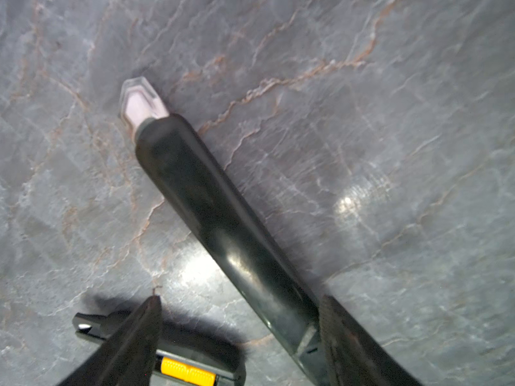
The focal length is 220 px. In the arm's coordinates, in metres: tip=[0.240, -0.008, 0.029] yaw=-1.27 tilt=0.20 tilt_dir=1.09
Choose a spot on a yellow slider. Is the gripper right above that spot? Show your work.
Yellow slider: pixel (175, 369)
Spot straight below the gripper: (240, 302)
Error right in the picture ≈ -0.041 m
Error up in the picture ≈ -0.063 m
Picture right, in the arm's axes = (cos(yaw), sin(yaw)) = (cos(-1.27), sin(-1.27)) = (0.296, -0.955)
Picture up, in the arm's axes = (-sin(yaw), cos(yaw)) = (0.955, 0.296)
Move = error right × picture right + error up × picture up = -0.041 × (0.296, -0.955) + (-0.063) × (0.955, 0.296) = (-0.072, 0.021) m
Goal = tip + move = (0.240, -0.008) + (-0.072, 0.021) = (0.168, 0.013) m
Length of the move = √((-0.072)² + 0.021²) = 0.075 m
Lined up (within 0.02 m)? 0.075 ≥ 0.02, so no
